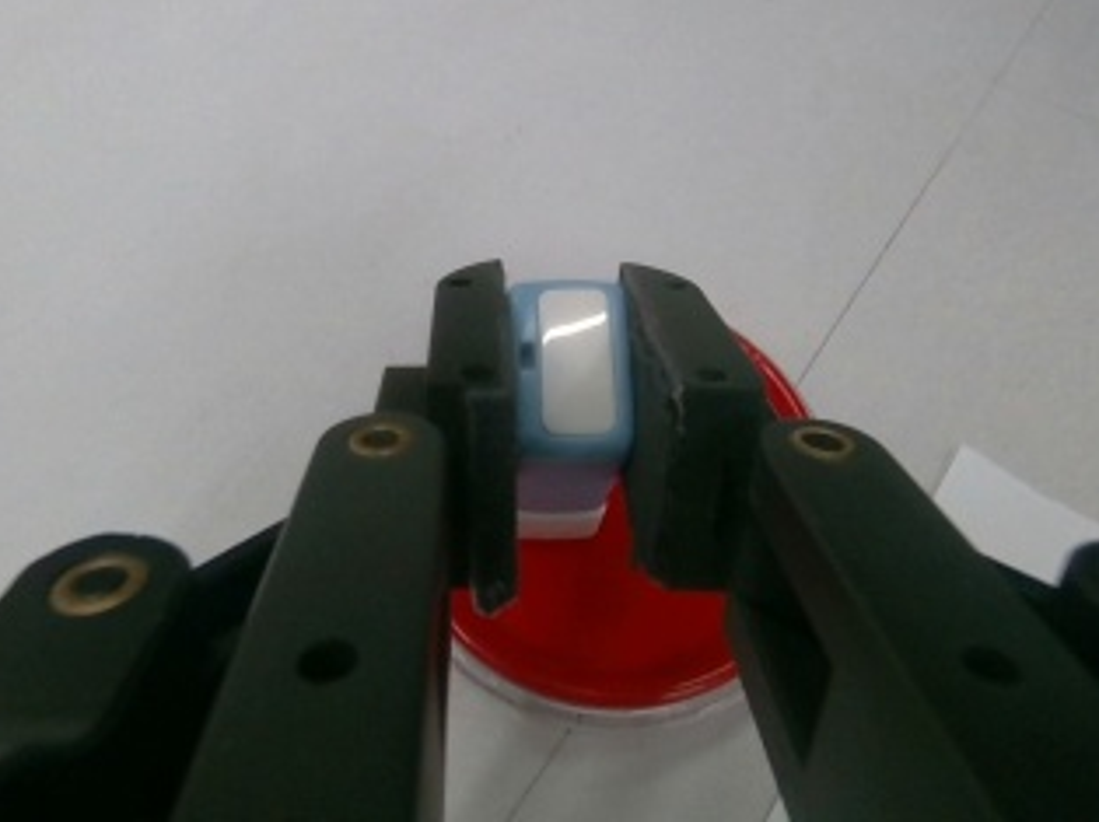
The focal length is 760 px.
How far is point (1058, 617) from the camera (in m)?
0.064
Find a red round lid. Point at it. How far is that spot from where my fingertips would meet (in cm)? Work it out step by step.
Where the fingertips would meet: at (541, 369), depth ≈ 10.8 cm
Red round lid: at (607, 641), depth ≈ 12.3 cm
Ahead = object depth - fingertip depth = 12.3 - 10.8 = 1.5 cm
Right of the fingertips ≈ 1.1 cm
Down from the fingertips ≈ 4.4 cm
Straight-line distance = √(ahead² + right² + down²) = √(1.5² + 1.1² + 4.4²) = 4.8 cm
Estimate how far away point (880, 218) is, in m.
0.172
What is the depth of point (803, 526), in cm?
6.7
